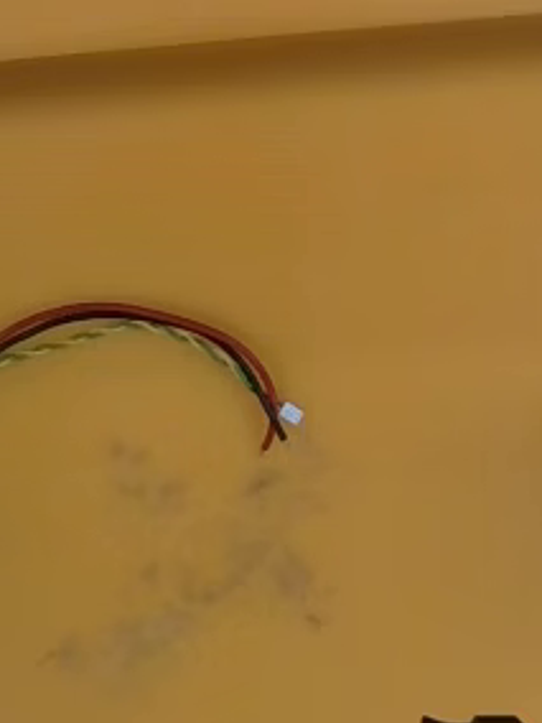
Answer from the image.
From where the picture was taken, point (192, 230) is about twenty-four centimetres away.
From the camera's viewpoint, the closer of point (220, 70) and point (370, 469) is point (220, 70).
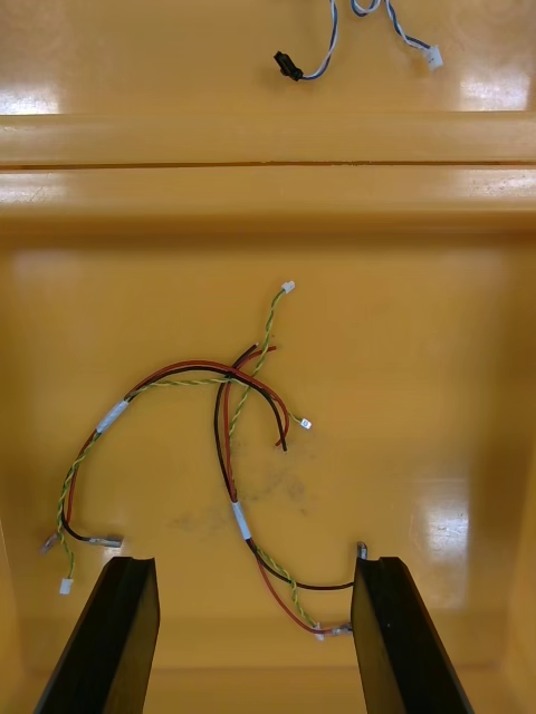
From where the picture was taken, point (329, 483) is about twenty-four centimetres away.
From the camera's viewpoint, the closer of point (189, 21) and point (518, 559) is point (189, 21).
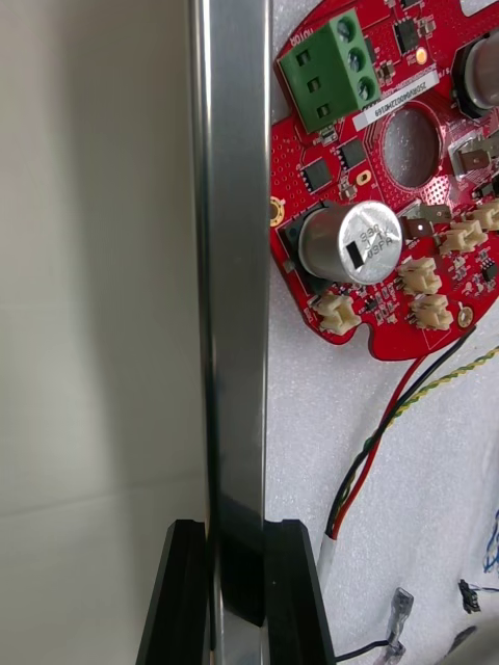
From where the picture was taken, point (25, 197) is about ten centimetres away.
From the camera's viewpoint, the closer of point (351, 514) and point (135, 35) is point (135, 35).
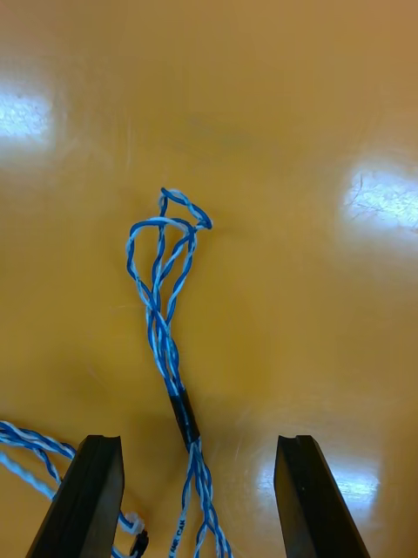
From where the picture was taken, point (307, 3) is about ten centimetres away.
